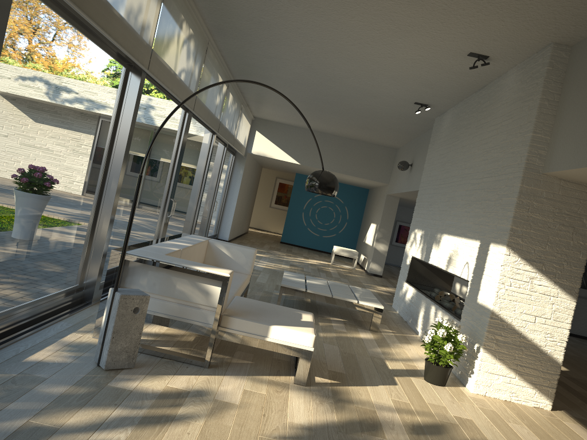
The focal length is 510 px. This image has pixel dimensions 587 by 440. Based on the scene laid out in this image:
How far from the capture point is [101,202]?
4396 mm

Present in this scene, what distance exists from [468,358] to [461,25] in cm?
292

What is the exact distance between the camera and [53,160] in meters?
3.46

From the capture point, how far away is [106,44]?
3862 millimetres

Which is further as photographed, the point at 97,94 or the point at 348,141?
the point at 348,141

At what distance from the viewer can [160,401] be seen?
283cm

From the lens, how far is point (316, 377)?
151 inches

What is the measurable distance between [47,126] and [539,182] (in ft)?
12.5

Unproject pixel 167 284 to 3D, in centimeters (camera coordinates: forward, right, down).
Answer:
(358, -89, 50)

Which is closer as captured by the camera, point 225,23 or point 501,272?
point 501,272

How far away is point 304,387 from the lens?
3.57m

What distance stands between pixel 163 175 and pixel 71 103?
237 centimetres

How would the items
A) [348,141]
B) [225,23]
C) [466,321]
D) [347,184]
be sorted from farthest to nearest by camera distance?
[347,184] > [348,141] > [225,23] > [466,321]

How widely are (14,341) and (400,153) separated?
9384 millimetres

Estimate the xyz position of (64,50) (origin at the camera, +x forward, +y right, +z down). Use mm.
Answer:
(3290, -1482, -1058)

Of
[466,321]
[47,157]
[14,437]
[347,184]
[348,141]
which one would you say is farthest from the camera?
[347,184]

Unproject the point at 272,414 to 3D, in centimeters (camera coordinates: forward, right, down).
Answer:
(299, -12, 118)

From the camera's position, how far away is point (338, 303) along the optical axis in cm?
590

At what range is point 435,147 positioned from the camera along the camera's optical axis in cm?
760

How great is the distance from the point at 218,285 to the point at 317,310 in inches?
120

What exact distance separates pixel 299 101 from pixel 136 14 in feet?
17.4

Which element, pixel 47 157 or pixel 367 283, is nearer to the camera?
pixel 47 157

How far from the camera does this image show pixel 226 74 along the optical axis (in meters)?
7.79
